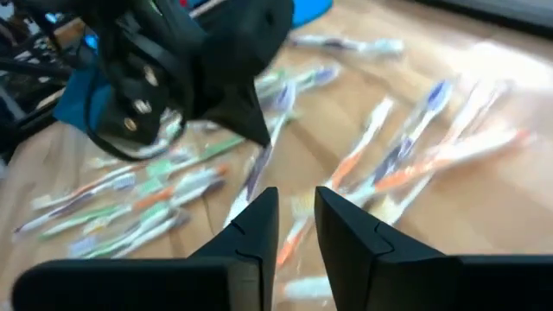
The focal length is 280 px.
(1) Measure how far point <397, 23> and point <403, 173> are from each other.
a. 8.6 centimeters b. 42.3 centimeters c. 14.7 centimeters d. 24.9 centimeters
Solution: d
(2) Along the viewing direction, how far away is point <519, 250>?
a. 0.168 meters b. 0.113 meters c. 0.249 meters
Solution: a
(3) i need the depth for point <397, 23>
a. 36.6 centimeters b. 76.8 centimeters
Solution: a
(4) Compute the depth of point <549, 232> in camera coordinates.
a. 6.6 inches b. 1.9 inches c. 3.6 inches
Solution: a
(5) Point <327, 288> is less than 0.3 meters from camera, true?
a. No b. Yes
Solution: b
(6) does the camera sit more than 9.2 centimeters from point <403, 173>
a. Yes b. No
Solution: a
